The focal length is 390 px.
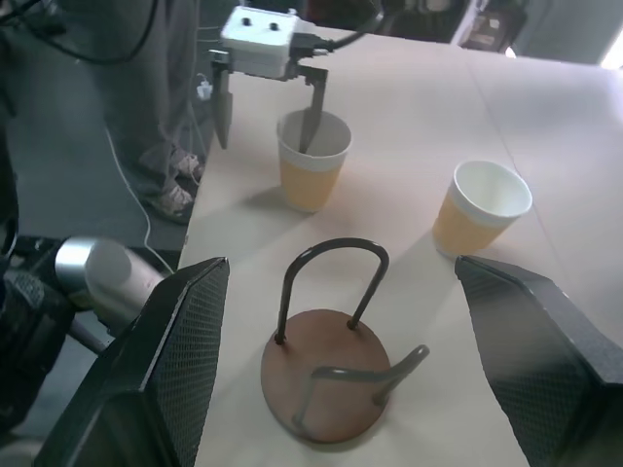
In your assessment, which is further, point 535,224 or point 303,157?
point 535,224

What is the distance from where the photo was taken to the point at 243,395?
0.931 ft

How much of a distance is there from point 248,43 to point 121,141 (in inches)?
31.81

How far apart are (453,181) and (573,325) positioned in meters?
0.297

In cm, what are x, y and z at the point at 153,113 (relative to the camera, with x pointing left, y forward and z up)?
(36.8, 91.7, 28.9)

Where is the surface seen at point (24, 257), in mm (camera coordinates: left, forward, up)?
(303, 408, -26)

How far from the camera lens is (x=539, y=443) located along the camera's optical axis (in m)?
0.070

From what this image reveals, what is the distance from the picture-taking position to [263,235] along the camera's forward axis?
381 millimetres

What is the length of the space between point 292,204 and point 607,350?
355mm

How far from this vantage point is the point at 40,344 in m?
0.375

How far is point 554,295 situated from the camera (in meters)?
0.071

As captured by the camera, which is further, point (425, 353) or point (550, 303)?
point (425, 353)

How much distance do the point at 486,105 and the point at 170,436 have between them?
644 mm

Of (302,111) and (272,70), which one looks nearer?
(272,70)

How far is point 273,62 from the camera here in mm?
281

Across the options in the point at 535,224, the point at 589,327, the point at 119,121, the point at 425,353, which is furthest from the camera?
the point at 119,121

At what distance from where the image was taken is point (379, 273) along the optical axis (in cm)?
24.8

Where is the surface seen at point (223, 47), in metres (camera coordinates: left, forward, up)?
(0.061, 0.278, 0.136)

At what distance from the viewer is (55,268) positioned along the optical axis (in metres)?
0.418

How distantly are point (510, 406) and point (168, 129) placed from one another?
1082 millimetres

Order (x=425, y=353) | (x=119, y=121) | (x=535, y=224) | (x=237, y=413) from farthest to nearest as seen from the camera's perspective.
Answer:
(x=119, y=121) → (x=535, y=224) → (x=237, y=413) → (x=425, y=353)

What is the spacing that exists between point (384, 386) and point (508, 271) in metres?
0.235

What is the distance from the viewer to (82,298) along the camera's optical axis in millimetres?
431
